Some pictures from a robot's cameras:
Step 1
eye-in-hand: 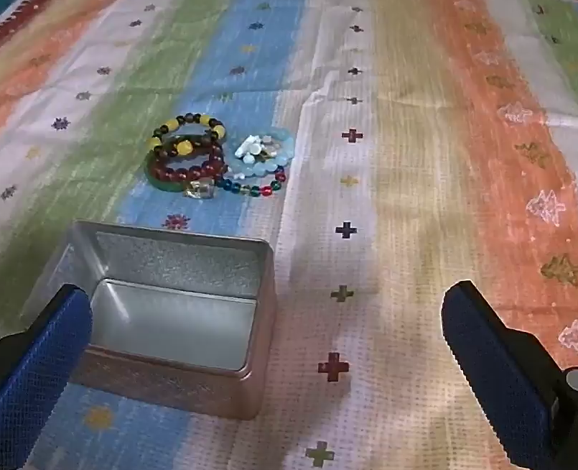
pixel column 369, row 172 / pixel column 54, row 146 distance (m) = 0.333
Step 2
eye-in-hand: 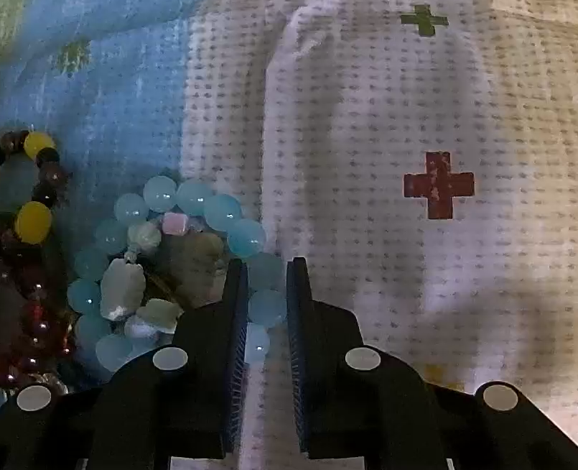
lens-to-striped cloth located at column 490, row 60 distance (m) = 0.126
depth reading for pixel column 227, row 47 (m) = 0.146
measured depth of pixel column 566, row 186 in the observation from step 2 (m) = 0.114
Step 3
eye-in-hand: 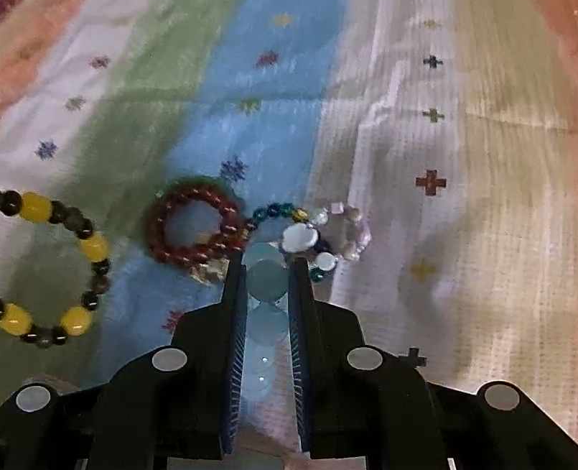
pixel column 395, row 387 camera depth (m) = 0.076
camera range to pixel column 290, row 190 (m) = 0.303
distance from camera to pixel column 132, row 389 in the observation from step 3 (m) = 0.073
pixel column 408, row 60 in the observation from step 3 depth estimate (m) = 0.334
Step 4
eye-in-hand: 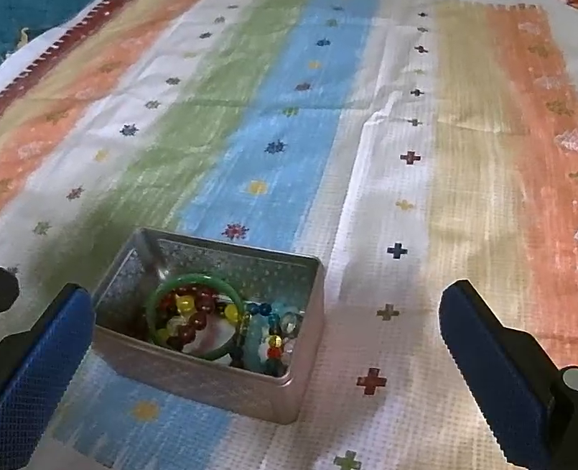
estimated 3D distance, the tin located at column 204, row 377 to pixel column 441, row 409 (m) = 0.154
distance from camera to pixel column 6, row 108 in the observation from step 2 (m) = 0.169
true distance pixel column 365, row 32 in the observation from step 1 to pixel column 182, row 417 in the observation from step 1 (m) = 0.516
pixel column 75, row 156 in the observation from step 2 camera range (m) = 0.154
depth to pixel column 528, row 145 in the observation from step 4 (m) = 0.417
